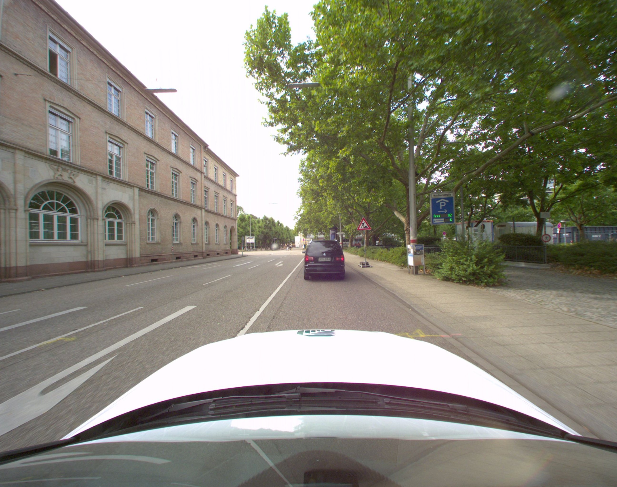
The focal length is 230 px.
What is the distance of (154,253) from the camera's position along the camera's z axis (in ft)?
61.7

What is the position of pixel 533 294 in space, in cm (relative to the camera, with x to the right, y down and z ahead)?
(575, 135, 603)

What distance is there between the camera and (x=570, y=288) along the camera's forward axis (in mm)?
6575

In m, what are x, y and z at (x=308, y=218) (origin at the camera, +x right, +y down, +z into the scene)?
(-0.81, -4.60, 46.22)

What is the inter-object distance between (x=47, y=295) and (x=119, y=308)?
446cm

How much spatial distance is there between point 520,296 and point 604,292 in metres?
2.44

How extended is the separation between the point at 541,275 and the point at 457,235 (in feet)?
12.6

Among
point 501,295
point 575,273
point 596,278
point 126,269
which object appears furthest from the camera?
point 126,269

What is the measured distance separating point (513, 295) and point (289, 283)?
6771mm

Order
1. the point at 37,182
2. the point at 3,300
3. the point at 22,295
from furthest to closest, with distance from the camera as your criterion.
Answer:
the point at 37,182
the point at 22,295
the point at 3,300

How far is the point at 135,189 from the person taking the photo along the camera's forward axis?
16.8m

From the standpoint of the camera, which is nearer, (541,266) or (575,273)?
(575,273)

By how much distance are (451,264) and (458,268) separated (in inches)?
12.5

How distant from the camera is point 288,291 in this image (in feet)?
24.1

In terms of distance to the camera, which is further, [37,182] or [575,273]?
[37,182]

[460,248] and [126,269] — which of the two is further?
[126,269]

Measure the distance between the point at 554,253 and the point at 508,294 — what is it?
36.1 ft

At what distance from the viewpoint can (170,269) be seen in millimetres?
16049

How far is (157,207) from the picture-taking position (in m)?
19.2

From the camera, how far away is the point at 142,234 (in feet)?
57.6

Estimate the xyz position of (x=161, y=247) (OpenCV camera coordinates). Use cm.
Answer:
(-1290, 49, 1968)

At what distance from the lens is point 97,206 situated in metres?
13.9

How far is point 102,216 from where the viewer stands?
14170 millimetres
